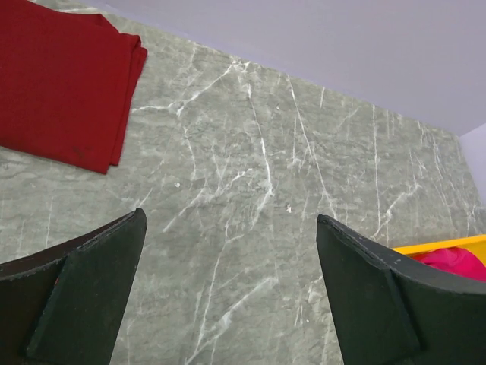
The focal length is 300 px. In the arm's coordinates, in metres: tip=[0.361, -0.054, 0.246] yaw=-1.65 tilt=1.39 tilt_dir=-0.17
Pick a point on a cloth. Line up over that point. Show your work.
Cloth: pixel (70, 70)
Where the gripper would land: (147, 286)
Offset right in the picture ~ -0.141 m
Offset up in the picture ~ 0.243 m
Picture right, in the arm's axes = (cos(yaw), sin(yaw)) = (cos(-1.65), sin(-1.65)) = (-0.079, -0.997)
Picture up, in the arm's axes = (-sin(yaw), cos(yaw)) = (0.997, -0.079)
Move = offset right * picture right + offset up * picture up = -0.141 * (-0.079, -0.997) + 0.243 * (0.997, -0.079) = (0.253, 0.121) m
Target = tip + move = (0.361, -0.054) + (0.253, 0.121) = (0.614, 0.067) m
Distance to move = sqrt(0.253**2 + 0.121**2) = 0.280 m
Lined up before moving (within 0.02 m)? 0.280 >= 0.02, so no
